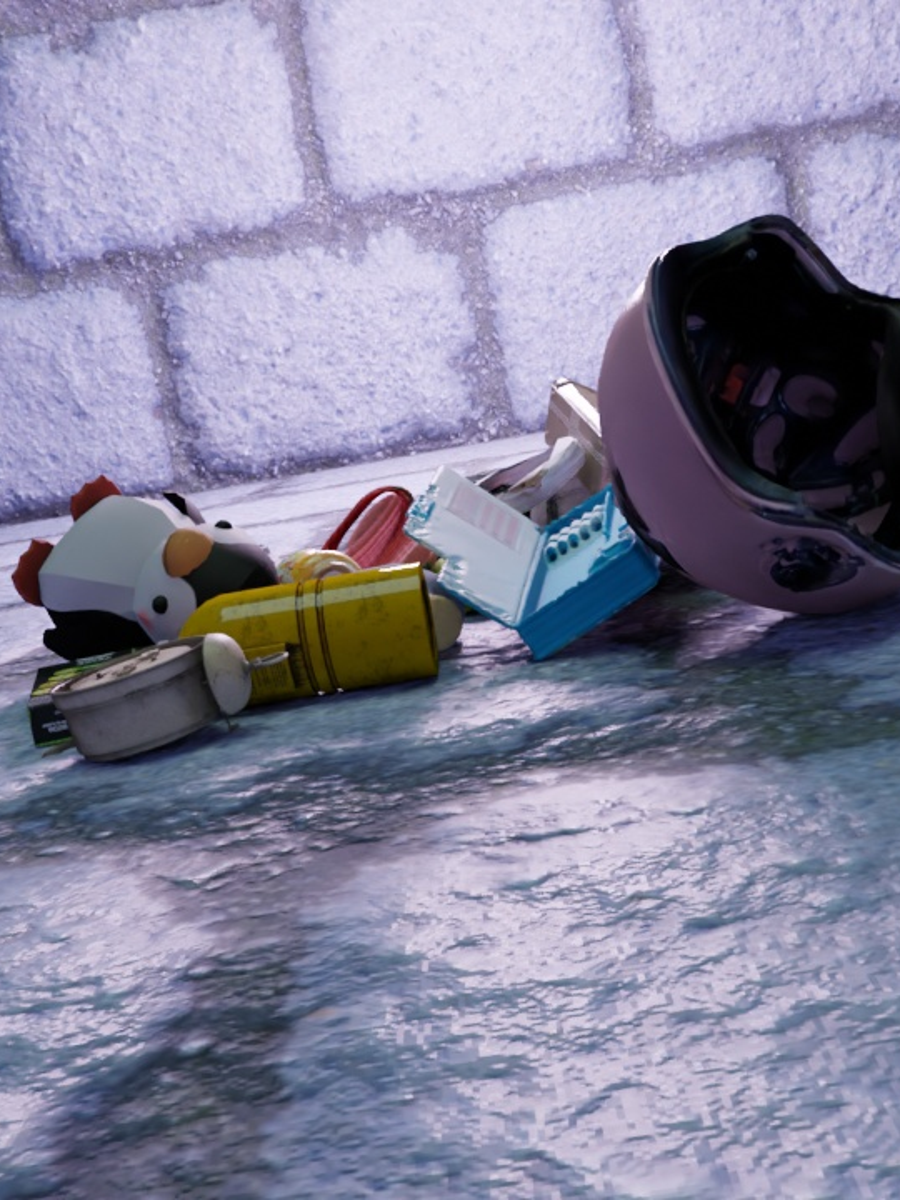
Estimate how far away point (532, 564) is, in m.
0.953
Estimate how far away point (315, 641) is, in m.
0.881
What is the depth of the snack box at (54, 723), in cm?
98.7
